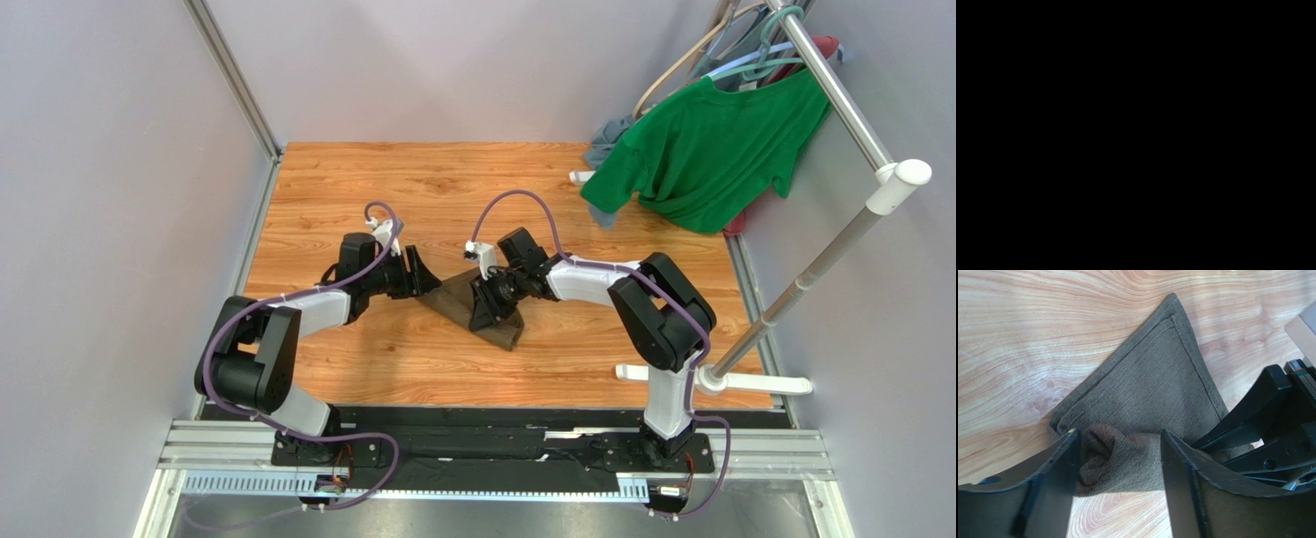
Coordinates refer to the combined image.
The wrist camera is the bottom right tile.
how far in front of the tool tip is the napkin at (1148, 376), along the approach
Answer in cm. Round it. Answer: Something like 8 centimetres.
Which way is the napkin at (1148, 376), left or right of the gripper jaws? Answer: Right, that's it.
